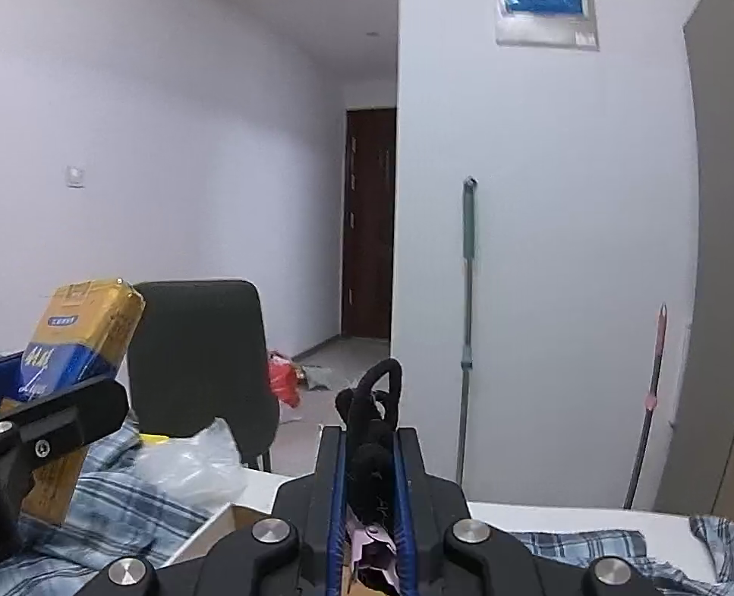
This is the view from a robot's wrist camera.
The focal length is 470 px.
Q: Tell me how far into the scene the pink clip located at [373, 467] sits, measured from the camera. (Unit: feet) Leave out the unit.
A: 0.3
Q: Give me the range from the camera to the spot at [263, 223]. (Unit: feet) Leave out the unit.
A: 10.1
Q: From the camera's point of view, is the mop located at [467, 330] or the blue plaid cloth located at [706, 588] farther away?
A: mop
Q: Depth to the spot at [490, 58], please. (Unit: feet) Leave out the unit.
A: 4.2
